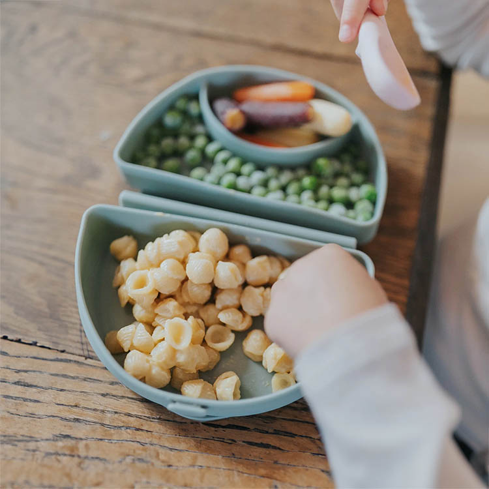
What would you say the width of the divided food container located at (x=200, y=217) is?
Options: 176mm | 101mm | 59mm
176mm

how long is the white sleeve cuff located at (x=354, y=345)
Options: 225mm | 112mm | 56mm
56mm

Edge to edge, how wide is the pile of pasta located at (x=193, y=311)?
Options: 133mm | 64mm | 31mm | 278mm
133mm

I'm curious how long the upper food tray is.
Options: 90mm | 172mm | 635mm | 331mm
172mm

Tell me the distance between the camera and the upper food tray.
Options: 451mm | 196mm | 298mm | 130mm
451mm

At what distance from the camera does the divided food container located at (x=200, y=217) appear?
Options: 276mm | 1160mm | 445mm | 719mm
445mm

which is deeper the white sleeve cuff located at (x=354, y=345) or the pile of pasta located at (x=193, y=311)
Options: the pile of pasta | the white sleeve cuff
the pile of pasta

